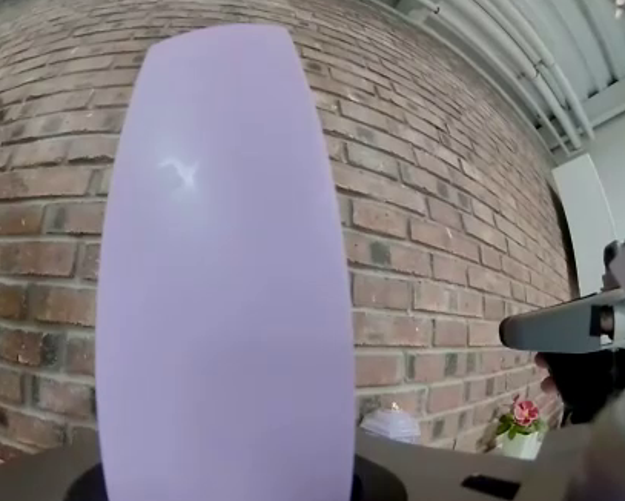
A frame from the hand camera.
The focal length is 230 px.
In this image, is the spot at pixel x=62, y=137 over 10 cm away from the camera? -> yes
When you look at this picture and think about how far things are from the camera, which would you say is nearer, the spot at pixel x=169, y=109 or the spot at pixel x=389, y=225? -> the spot at pixel x=169, y=109
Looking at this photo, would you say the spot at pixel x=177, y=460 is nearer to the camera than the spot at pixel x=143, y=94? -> yes
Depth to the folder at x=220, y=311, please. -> 5.0 cm
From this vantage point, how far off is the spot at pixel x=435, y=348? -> 38.9 cm
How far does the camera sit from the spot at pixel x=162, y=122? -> 6.1 cm
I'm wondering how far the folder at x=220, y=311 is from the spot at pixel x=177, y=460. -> 3.9 cm
